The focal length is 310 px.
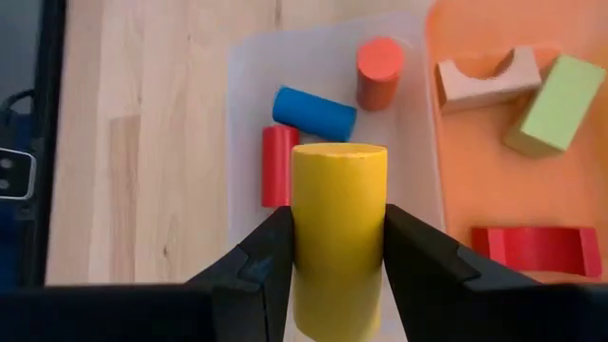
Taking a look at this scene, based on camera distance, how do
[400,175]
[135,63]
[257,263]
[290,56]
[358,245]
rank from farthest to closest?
[135,63] → [290,56] → [400,175] → [358,245] → [257,263]

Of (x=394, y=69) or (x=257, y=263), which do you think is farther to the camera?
(x=394, y=69)

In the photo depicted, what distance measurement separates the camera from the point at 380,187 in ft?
0.29

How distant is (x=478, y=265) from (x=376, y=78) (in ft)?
0.49

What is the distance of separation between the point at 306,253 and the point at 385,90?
149 mm

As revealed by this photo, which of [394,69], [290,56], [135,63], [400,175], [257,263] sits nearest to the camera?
[257,263]

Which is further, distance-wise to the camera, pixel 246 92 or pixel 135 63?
pixel 135 63

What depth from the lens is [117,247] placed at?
0.27m

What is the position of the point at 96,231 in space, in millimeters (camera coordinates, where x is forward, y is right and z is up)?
(277, -188, -55)

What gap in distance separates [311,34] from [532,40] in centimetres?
17.2

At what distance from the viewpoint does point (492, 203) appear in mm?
224

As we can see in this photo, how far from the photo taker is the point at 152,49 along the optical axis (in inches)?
11.54

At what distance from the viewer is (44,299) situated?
0.04 metres

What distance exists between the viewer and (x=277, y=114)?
9.14 inches

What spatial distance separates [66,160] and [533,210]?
398mm

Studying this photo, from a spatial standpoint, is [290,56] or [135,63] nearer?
[290,56]

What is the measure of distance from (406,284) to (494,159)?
0.19 meters

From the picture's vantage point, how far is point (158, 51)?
0.29 metres

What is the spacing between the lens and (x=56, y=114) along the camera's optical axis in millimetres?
301

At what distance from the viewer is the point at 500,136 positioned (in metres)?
0.23

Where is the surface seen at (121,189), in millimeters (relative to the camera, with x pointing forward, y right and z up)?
(277, -165, -16)

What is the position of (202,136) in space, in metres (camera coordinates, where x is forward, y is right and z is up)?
(0.270, -0.089, 0.030)

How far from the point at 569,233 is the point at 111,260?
0.35 m
